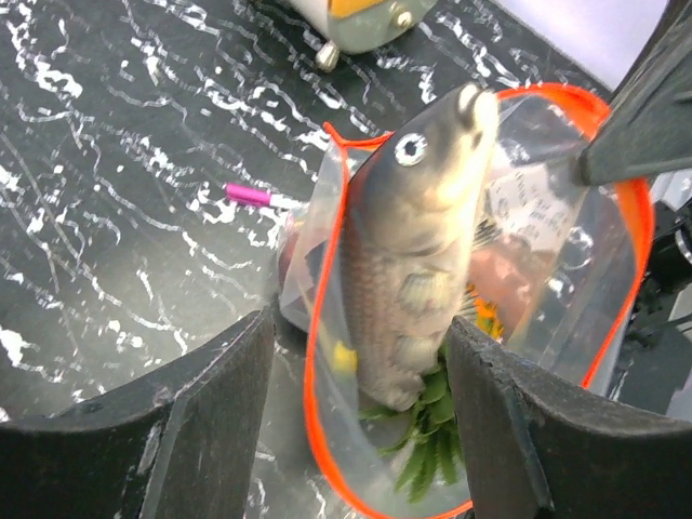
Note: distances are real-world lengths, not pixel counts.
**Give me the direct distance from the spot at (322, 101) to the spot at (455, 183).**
Looks like 41.0 centimetres.

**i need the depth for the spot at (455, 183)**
Approximately 13.7 centimetres.

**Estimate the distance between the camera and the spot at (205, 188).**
It's 43.6 centimetres away.

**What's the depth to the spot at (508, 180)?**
Estimated at 16.3 centimetres.

